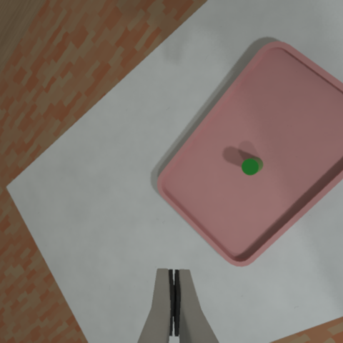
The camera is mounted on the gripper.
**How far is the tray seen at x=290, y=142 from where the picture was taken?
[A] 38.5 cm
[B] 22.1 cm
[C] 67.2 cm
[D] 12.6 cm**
A

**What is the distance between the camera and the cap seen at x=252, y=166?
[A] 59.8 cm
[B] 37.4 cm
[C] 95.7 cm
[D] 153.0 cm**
B

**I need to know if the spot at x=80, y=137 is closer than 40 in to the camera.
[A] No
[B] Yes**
B

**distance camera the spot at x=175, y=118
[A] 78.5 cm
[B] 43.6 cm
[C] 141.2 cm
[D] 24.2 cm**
B

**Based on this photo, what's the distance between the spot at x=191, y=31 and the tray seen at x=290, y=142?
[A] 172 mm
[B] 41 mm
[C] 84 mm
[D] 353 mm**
A

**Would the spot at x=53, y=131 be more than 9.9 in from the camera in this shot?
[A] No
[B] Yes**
B

